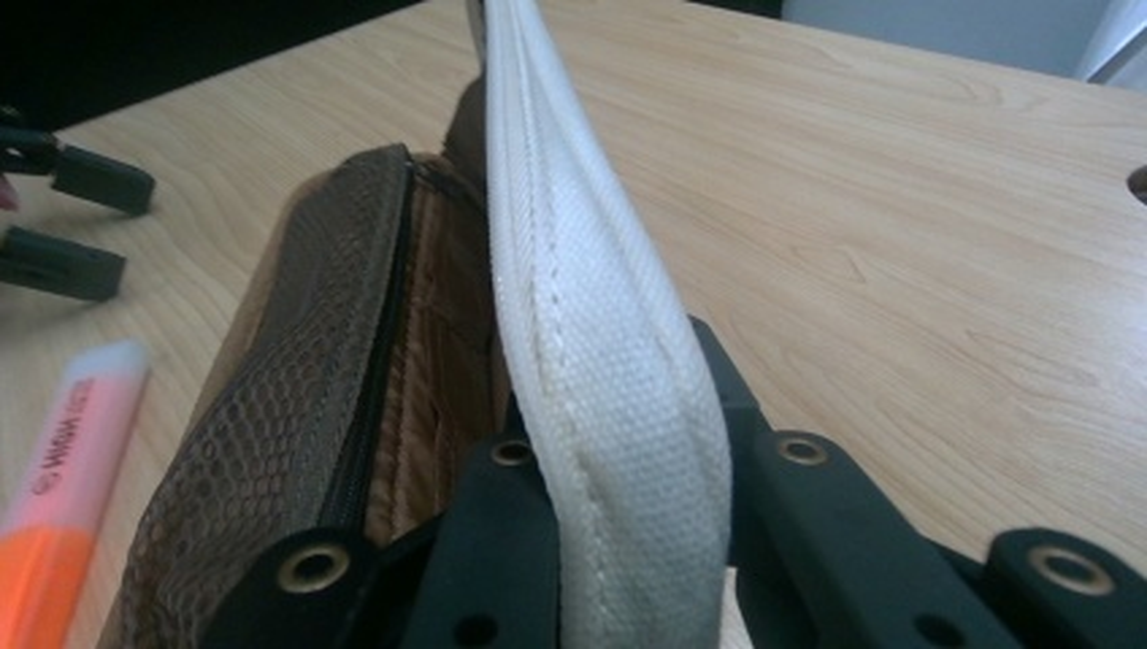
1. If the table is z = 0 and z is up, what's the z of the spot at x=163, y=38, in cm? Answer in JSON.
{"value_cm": 2.3}
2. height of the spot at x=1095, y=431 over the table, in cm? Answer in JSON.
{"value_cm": 0.0}
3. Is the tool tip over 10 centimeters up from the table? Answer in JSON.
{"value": false}
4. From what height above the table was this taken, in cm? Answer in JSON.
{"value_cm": 15.5}
